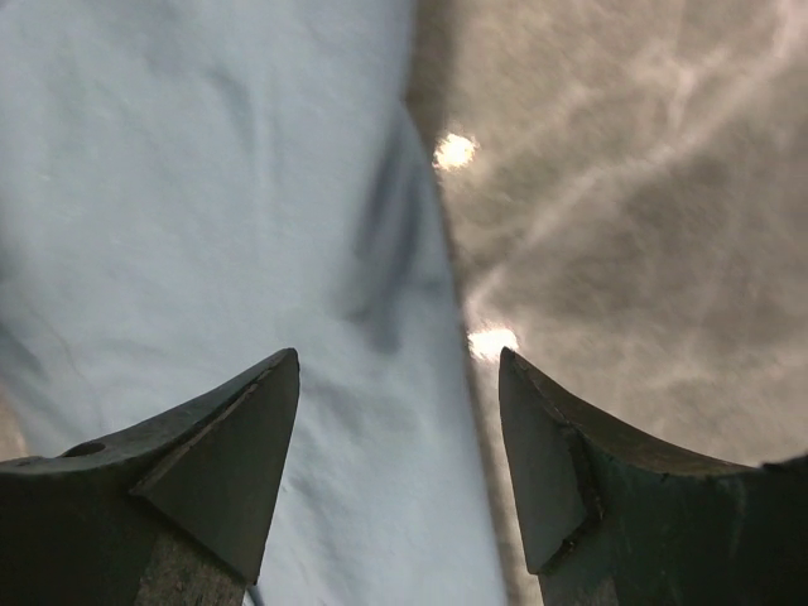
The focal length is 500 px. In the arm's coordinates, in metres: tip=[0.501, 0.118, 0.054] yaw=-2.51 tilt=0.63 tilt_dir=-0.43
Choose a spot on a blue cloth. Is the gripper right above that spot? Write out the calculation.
Blue cloth: pixel (217, 190)
Where the gripper would land: (432, 322)
Gap right in the image ≈ -0.086 m
Gap up in the image ≈ 0.045 m
Image right, in the arm's axes = (cos(yaw), sin(yaw)) = (cos(-2.51), sin(-2.51)) = (-0.807, -0.590)
Image up, in the arm's axes = (-sin(yaw), cos(yaw)) = (0.590, -0.807)
Move = gap right × image right + gap up × image up = -0.086 × (-0.807, -0.590) + 0.045 × (0.590, -0.807) = (0.096, 0.014) m
Target = tip + move = (0.501, 0.118) + (0.096, 0.014) = (0.597, 0.132) m
Distance to move = √(0.096² + 0.014²) = 0.097 m
Lined up (within 0.02 m)? 0.097 ≥ 0.02, so no
